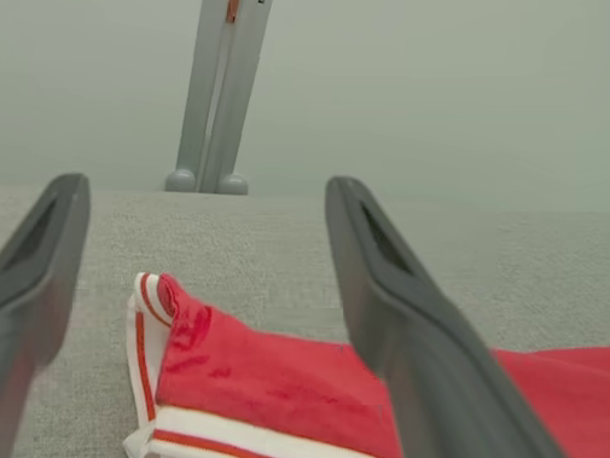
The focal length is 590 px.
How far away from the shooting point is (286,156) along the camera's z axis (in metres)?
0.80

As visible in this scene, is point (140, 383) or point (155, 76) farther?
point (155, 76)

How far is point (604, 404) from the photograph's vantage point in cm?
32.1

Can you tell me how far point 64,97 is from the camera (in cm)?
65.0

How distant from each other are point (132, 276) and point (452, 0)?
59.6cm

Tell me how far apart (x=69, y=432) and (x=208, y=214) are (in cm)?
21.4

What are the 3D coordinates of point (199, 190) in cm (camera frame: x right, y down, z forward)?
(-14.1, -5.2, 78.4)

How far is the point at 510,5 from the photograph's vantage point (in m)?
0.79

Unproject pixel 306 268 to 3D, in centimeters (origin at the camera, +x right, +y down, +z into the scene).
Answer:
(0.0, 2.5, 39.1)

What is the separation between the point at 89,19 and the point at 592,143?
762 mm

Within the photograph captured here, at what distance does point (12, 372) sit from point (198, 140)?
27.55 inches

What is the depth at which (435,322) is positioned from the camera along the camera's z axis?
83 mm

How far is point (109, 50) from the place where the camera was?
2.098ft

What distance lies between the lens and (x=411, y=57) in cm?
77.8

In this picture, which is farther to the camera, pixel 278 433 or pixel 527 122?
pixel 527 122

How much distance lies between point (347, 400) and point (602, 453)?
125 millimetres

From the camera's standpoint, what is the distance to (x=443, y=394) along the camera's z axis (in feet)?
0.25

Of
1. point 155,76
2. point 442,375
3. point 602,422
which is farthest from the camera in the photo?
point 155,76

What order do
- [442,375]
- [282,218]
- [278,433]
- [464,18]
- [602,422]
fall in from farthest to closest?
1. [464,18]
2. [282,218]
3. [602,422]
4. [278,433]
5. [442,375]

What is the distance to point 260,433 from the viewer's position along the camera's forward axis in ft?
0.75

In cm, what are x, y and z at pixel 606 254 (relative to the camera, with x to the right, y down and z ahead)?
(24.4, 1.8, 54.0)

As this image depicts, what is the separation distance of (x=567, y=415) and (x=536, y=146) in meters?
0.69

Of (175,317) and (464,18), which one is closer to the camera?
(175,317)
